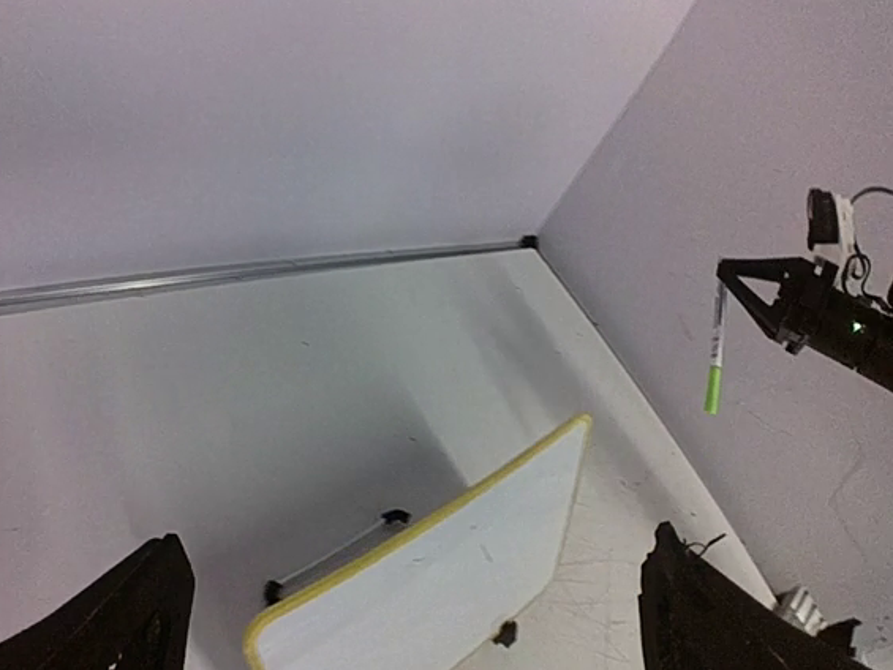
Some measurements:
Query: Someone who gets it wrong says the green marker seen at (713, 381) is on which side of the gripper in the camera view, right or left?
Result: left
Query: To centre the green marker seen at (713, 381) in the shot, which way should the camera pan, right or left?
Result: right
